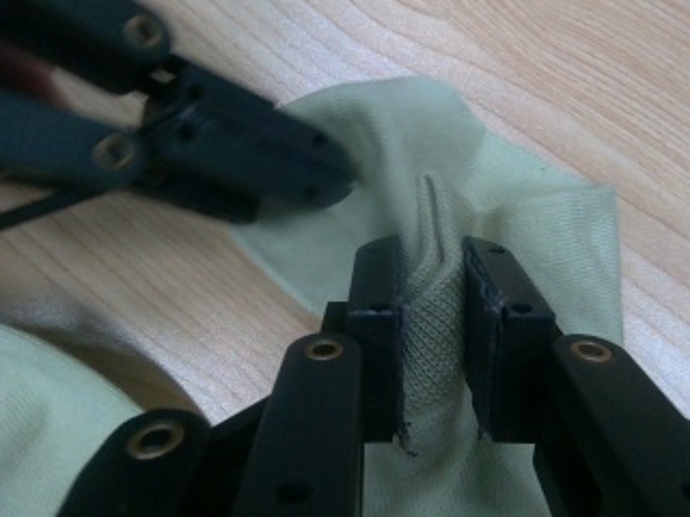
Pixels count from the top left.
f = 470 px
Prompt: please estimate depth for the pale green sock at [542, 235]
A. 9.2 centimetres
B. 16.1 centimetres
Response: A.

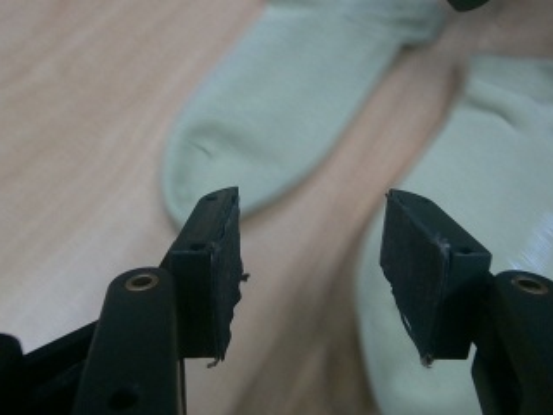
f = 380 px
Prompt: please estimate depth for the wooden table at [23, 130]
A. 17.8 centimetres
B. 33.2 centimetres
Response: A.

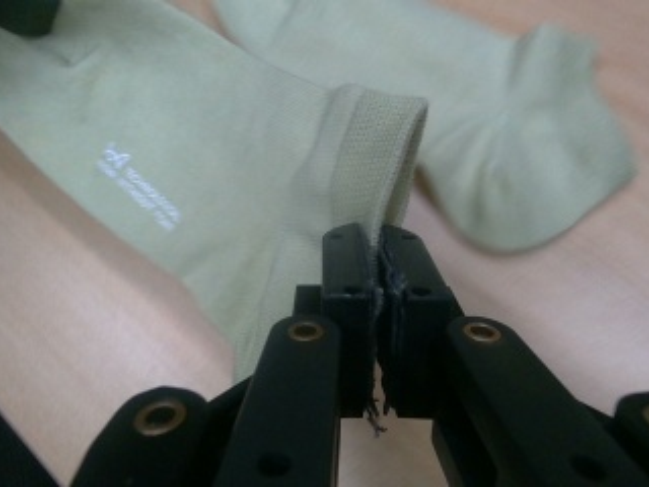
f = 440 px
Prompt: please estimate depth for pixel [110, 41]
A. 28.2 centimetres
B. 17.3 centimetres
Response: B.

